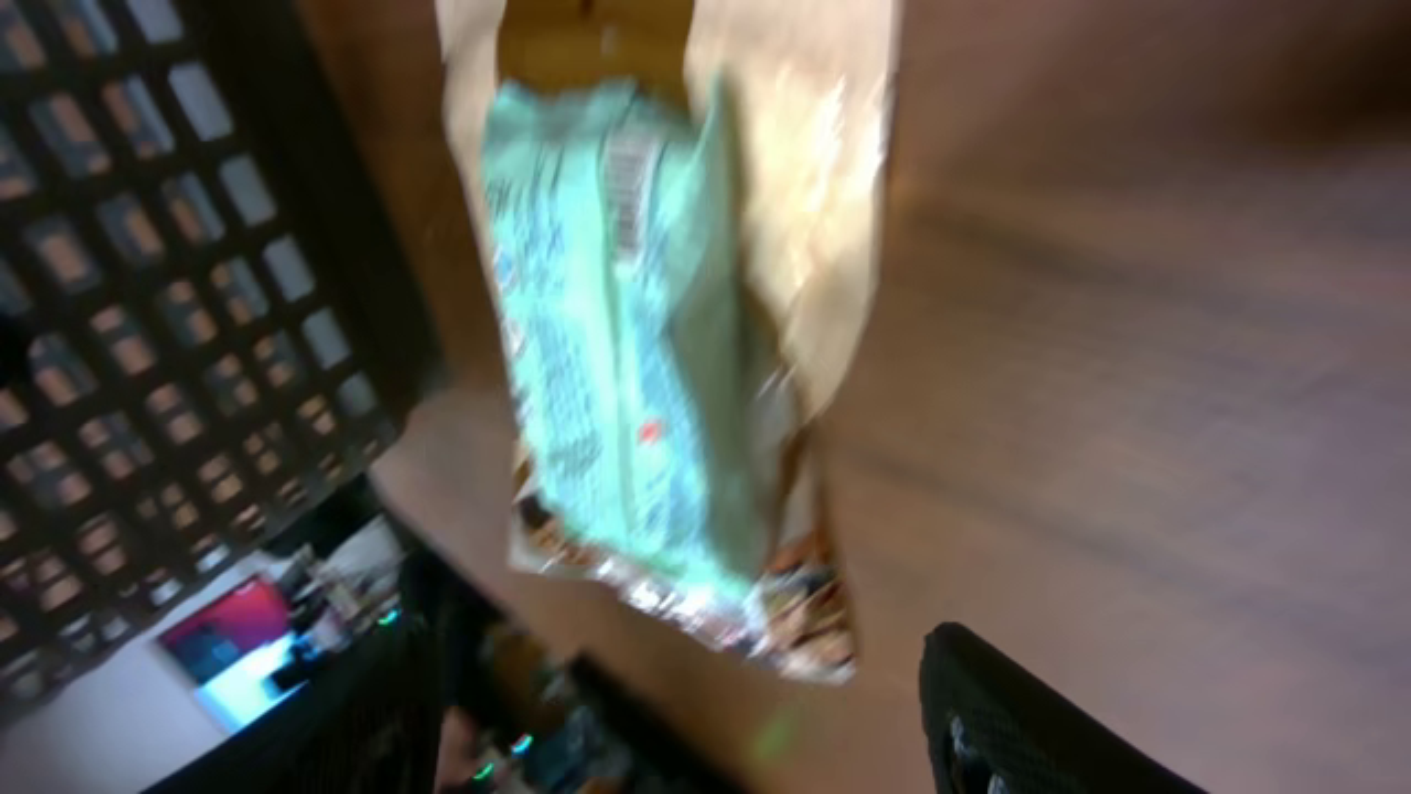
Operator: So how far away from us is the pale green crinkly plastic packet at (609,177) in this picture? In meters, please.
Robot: About 0.149 m.
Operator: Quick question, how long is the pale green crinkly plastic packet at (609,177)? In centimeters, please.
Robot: Looks like 11.8 cm.
